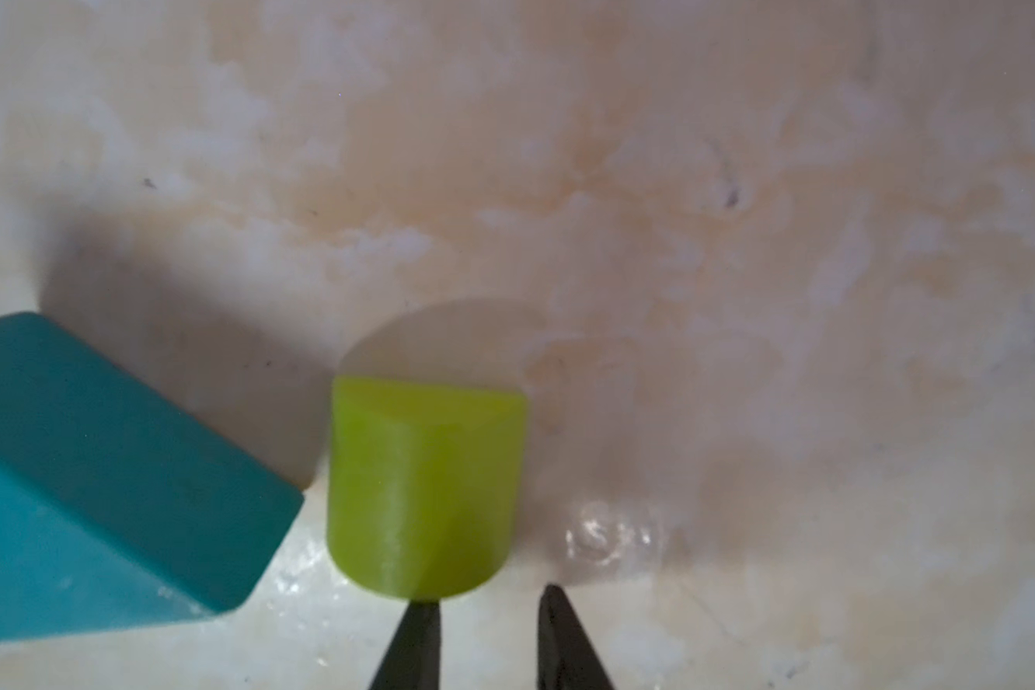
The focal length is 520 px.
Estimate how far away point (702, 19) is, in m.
0.09
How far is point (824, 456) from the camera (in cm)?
10.1
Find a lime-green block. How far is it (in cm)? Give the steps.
Position in the image: (427, 445)
Edges: (330, 483), (516, 501)
Size in the image = sqrt((516 - 330)^2 + (501 - 483)^2) = 187 px
Real size ≈ 3.2 cm
Distance = focal length * real size / size in the image = 520 * 3.2 / 187 = 8.9 cm
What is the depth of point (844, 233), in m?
0.09
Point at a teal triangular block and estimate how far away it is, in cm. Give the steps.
Position in the image: (95, 517)
Edges: (46, 319), (125, 626)
Size in the image = sqrt((125 - 46)^2 + (626 - 319)^2) = 317 px
Real size ≈ 5.0 cm
Distance = focal length * real size / size in the image = 520 * 5.0 / 317 = 8.2 cm
